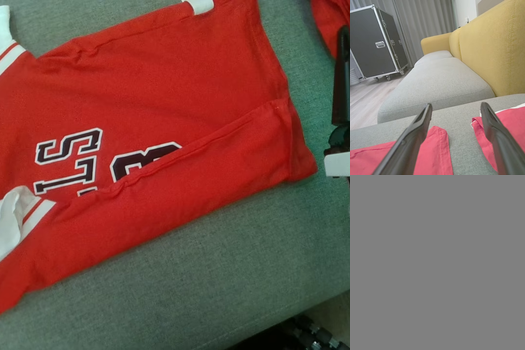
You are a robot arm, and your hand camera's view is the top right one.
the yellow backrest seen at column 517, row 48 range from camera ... 397 millimeters.
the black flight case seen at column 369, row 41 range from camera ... 2367 millimeters.
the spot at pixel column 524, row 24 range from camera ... 370 millimeters.
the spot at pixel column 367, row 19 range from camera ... 2250 millimeters.
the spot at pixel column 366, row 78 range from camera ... 2605 millimeters.
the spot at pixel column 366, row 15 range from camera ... 2226 millimeters.
